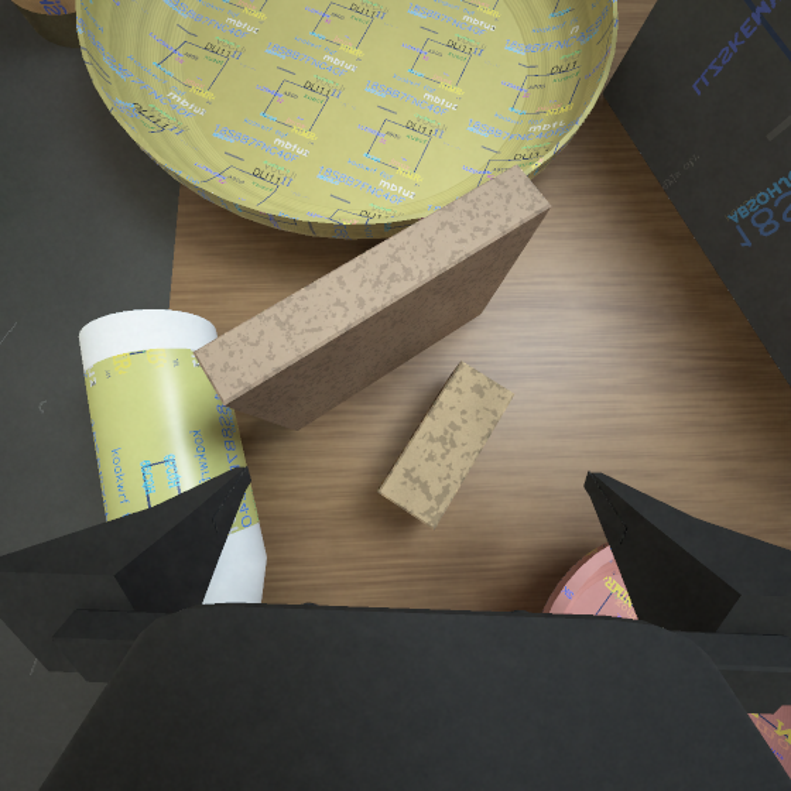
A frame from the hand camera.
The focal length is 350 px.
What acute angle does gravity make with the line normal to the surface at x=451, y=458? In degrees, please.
Roughly 0°
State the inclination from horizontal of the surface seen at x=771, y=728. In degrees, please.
Roughly 50°
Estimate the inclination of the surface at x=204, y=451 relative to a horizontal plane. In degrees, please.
Roughly 49°
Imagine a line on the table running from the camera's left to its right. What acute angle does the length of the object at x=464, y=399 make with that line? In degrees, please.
Roughly 57°
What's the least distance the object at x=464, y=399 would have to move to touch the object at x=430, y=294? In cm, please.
Roughly 1.7cm
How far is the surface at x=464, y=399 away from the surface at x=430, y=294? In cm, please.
Roughly 5.0cm
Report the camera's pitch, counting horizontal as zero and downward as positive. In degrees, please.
Roughly 79°
